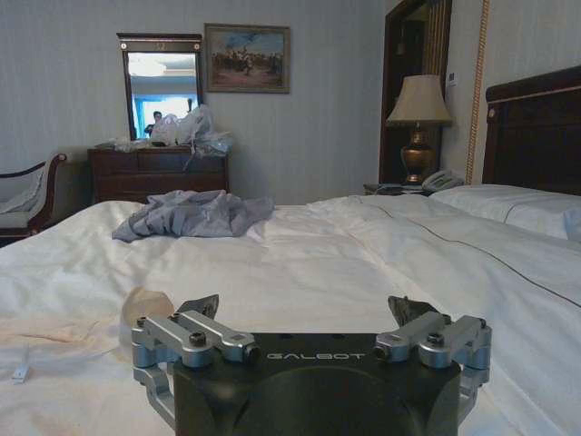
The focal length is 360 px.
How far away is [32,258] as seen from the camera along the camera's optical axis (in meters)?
0.91

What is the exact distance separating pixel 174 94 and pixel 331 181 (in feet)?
5.85

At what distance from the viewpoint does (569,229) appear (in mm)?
1124

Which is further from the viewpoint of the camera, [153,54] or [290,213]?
[153,54]

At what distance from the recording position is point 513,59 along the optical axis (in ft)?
6.10

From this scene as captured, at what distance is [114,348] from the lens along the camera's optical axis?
487 mm

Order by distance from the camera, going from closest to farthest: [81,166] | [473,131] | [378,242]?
[378,242]
[473,131]
[81,166]

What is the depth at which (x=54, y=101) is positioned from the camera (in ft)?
10.88

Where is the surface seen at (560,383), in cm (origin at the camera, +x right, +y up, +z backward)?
(30.9, -18.3, -39.6)

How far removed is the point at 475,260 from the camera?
0.69 m

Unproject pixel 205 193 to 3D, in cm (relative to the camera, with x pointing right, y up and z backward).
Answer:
(-30.2, 10.2, -134.8)

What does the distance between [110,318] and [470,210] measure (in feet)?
4.78

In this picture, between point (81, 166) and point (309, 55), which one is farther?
point (309, 55)

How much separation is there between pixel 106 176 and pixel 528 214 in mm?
3004

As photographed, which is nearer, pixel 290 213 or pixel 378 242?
pixel 378 242

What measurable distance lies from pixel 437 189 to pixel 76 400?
6.890 feet

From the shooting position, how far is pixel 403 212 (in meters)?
1.27

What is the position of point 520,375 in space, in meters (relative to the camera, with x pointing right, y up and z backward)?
(0.279, -0.183, -0.418)

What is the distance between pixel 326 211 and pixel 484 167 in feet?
3.48

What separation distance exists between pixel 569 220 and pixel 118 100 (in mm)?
3559

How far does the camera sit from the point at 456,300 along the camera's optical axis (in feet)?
1.89

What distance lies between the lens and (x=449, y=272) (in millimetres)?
661

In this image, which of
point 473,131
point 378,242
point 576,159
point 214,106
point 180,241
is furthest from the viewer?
point 214,106
